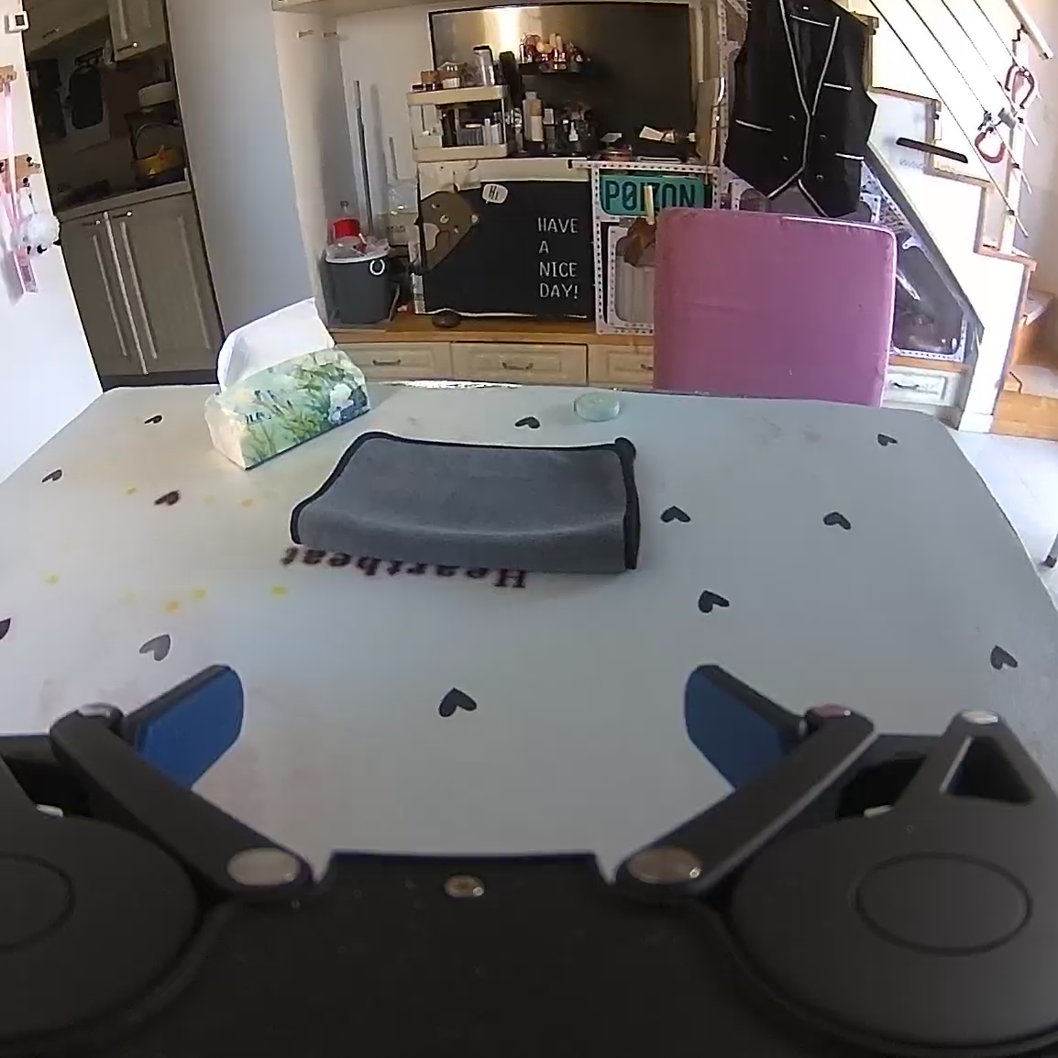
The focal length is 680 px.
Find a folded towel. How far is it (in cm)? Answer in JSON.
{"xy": [474, 503], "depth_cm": 63.2}
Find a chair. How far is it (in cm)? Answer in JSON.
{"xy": [774, 307], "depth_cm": 184.6}
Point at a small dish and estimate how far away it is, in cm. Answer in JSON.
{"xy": [596, 407], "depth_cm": 78.4}
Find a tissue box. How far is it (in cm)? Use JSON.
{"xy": [287, 403], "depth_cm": 74.2}
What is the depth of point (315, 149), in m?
2.281
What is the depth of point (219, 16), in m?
1.828
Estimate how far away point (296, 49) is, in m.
2.008
